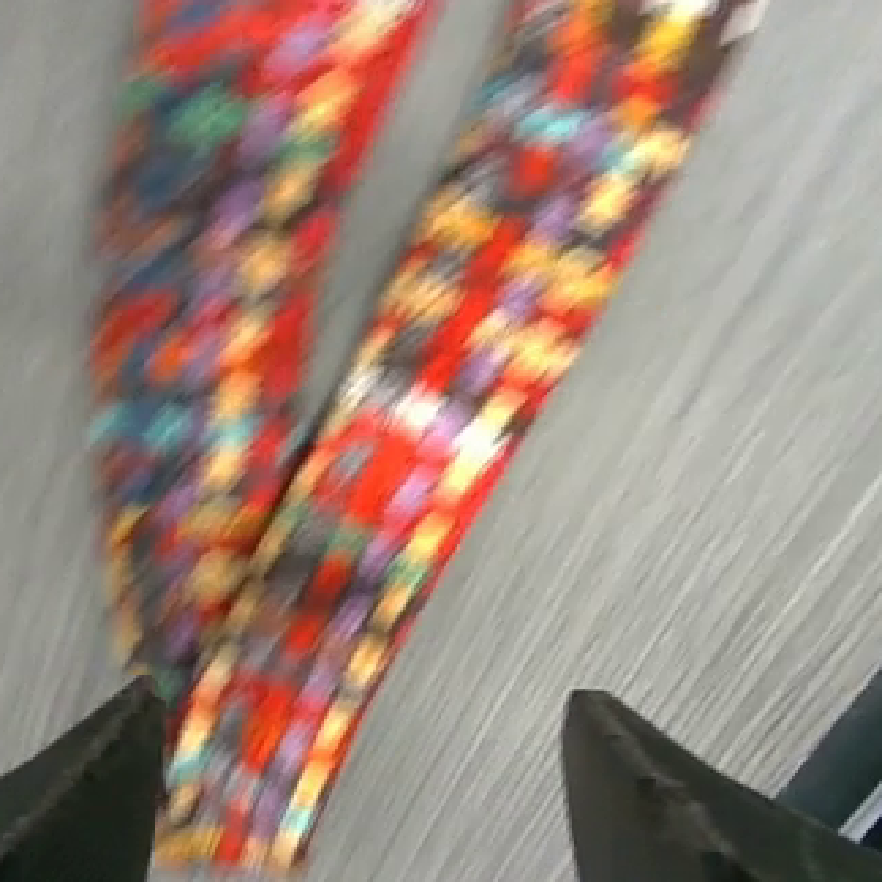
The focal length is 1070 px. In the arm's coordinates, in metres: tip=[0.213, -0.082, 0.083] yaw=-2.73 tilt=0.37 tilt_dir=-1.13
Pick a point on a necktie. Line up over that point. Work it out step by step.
Necktie: pixel (276, 559)
Where the gripper would land: (380, 490)
Gap right in the picture ≈ -0.021 m
Gap up in the picture ≈ -0.015 m
Picture right, in the arm's axes = (cos(yaw), sin(yaw)) = (cos(-2.73), sin(-2.73)) = (-0.916, -0.400)
Picture up, in the arm's axes = (-sin(yaw), cos(yaw)) = (0.400, -0.916)
Move = gap right × picture right + gap up × picture up = -0.021 × (-0.916, -0.400) + (-0.015) × (0.400, -0.916) = (0.013, 0.022) m
New position = tip + move = (0.213, -0.082) + (0.013, 0.022) = (0.226, -0.060) m
Distance to move = √(0.013² + 0.022²) = 0.026 m
Lined up before the move (within 0.02 m)? 0.026 ≥ 0.02, so no
